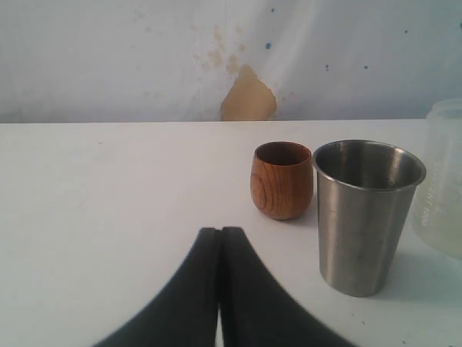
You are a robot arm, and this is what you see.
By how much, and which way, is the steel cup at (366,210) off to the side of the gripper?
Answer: 0.116 m right
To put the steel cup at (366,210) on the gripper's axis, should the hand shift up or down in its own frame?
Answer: down
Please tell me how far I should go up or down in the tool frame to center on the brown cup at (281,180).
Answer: 0.103 m down
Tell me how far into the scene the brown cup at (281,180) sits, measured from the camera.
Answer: 0.406 m
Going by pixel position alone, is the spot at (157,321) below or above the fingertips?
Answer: below
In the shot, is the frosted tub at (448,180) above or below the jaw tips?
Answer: above
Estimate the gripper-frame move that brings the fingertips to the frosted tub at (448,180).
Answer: 0.220 m right, then 0.084 m down, then 0.228 m forward
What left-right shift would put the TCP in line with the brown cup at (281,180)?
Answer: 0.070 m right
